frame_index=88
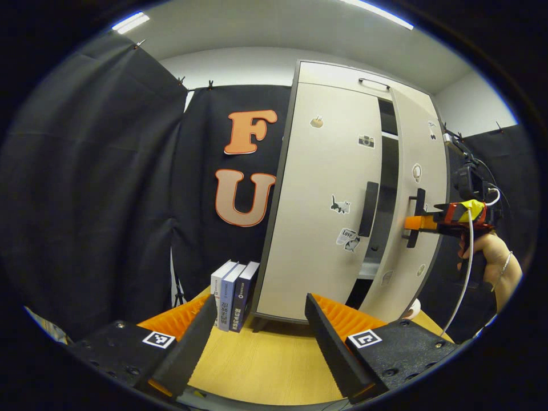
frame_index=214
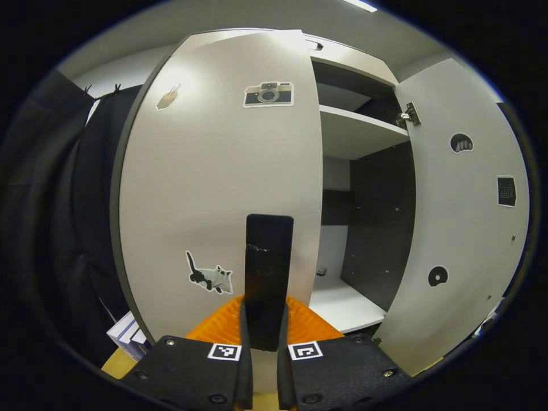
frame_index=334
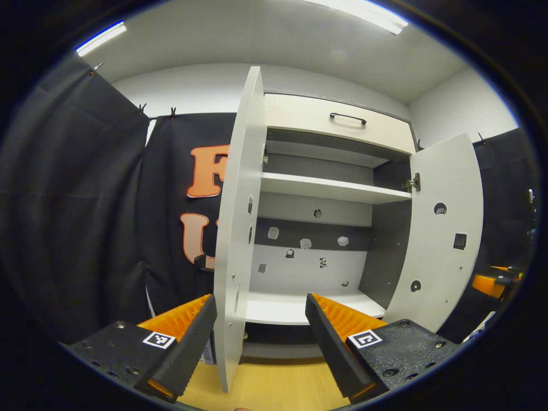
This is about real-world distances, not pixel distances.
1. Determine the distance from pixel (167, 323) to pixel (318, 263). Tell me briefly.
Just about 717 mm.
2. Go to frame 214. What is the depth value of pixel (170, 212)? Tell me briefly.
Around 191 mm.
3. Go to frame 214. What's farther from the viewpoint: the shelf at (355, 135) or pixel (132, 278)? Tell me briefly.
The shelf at (355, 135) is the more distant one.
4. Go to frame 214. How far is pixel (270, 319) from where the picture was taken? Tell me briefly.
130 mm from the camera.
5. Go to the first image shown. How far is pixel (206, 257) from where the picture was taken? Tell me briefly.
Around 991 mm.
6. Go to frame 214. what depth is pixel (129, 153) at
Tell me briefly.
190 mm from the camera.
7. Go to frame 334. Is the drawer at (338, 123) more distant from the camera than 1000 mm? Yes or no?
no
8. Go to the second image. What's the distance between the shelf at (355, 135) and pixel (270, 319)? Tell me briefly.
About 375 mm.
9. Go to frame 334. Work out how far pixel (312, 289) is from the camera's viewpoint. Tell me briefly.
712 mm, roughly.
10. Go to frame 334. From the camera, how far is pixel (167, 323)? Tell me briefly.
Maybe 75 mm.
